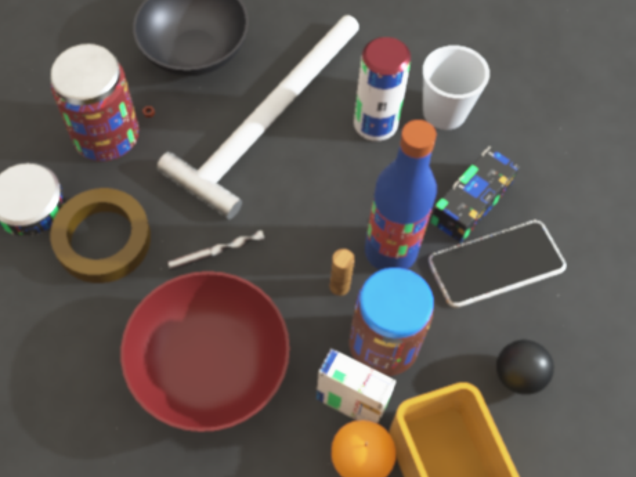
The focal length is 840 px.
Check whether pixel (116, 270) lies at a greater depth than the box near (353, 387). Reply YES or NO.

YES

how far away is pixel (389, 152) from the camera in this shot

103.8cm

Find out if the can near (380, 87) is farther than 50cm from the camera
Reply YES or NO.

YES

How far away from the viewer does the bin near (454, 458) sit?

86.4cm

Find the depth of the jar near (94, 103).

92.0cm

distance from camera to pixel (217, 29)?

111.5cm

